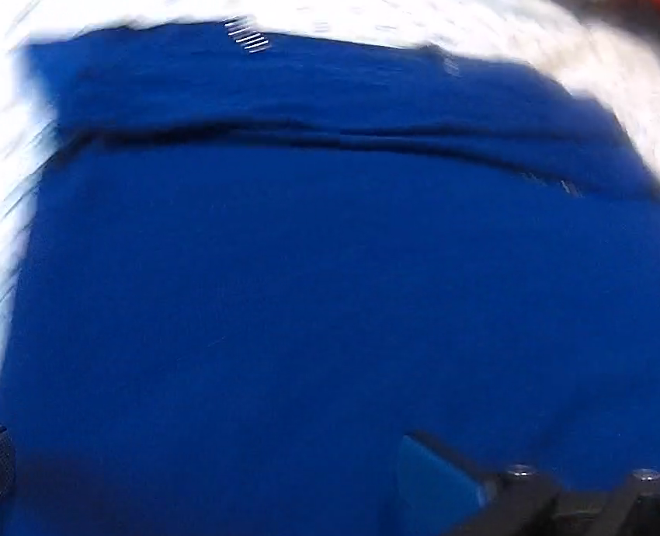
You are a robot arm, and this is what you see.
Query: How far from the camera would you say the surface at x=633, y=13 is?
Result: 152.9 centimetres.
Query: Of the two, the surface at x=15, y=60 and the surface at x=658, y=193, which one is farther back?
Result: The surface at x=658, y=193.
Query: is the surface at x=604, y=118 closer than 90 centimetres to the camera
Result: Yes.
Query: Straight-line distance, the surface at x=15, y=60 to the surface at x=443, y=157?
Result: 29.7 centimetres.
